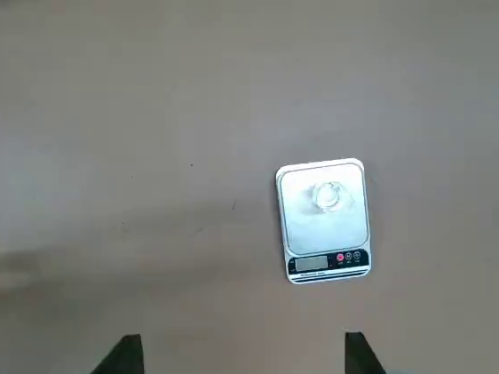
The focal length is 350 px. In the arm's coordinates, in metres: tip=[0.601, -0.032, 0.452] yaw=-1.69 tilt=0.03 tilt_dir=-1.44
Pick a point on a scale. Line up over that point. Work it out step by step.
Scale: at (322, 197)
Going straight down, the gripper lands at: (255, 218)
Gap right in the image ≈ 0.110 m
Gap up in the image ≈ 0.037 m
Image right, in the arm's axes = (cos(yaw), sin(yaw)) = (cos(-1.69), sin(-1.69)) = (-0.119, -0.993)
Image up, in the arm's axes = (-sin(yaw), cos(yaw)) = (0.993, -0.119)
Move = gap right × image right + gap up × image up = 0.110 × (-0.119, -0.993) + 0.037 × (0.993, -0.119) = (0.024, -0.114) m
Goal = tip + move = (0.601, -0.032) + (0.024, -0.114) = (0.625, -0.146) m
Length of the move = √(0.024² + (-0.114)²) = 0.116 m
Lined up before moving (within 0.02 m)? 0.116 ≥ 0.02, so no
